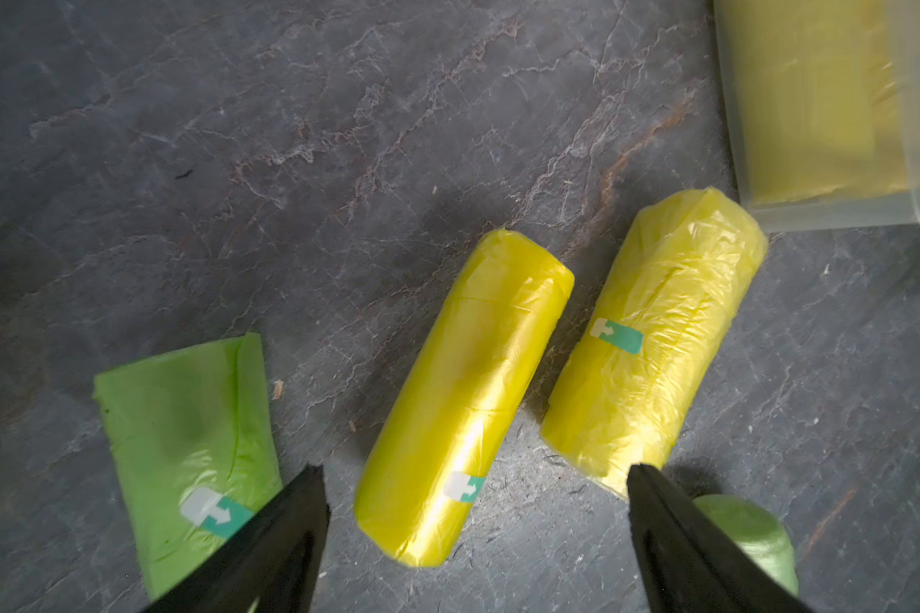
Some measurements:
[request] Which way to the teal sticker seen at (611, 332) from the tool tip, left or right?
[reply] Right.
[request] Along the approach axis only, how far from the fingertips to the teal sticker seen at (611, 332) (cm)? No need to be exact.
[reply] 8 cm.
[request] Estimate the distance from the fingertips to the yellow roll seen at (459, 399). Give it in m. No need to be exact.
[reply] 0.05 m.
